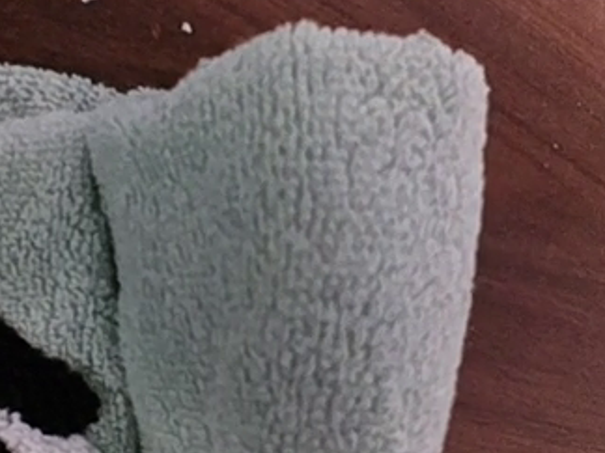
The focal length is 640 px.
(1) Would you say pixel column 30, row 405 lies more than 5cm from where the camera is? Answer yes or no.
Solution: yes
